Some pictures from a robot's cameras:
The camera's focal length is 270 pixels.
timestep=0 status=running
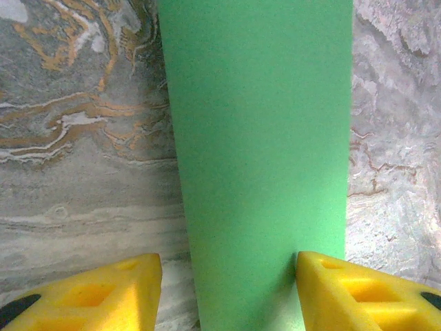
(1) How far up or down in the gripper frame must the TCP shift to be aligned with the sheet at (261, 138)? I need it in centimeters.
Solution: up 4.4 cm
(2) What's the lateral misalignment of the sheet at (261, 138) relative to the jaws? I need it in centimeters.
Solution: right 1.0 cm
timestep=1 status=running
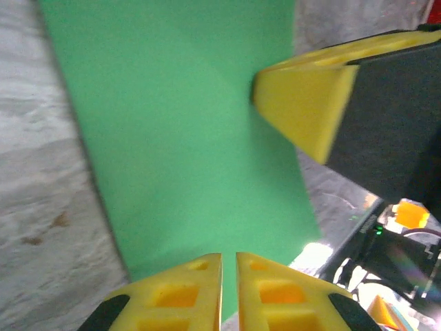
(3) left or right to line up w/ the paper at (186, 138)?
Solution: left
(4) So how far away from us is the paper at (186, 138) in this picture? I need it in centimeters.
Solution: 9.7 cm
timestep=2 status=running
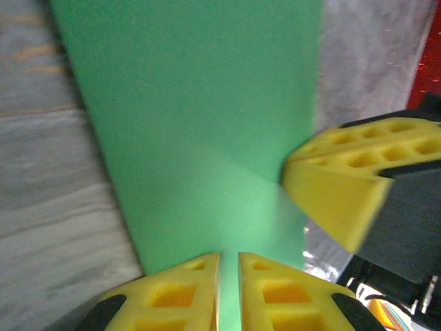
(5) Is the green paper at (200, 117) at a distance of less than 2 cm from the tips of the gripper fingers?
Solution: nope
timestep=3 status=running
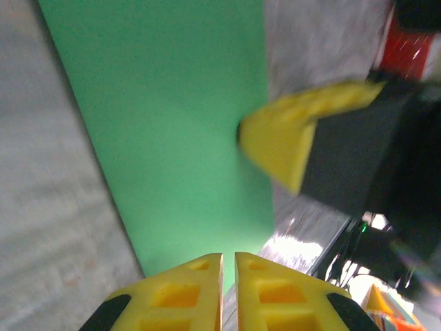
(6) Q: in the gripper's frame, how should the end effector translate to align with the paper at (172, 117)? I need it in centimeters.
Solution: left 2.2 cm and up 4.3 cm
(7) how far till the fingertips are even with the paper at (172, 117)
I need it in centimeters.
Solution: 3.6 cm
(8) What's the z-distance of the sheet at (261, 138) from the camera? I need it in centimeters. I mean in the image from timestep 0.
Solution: 8.0 cm
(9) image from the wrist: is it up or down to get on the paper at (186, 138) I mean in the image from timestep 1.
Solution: up
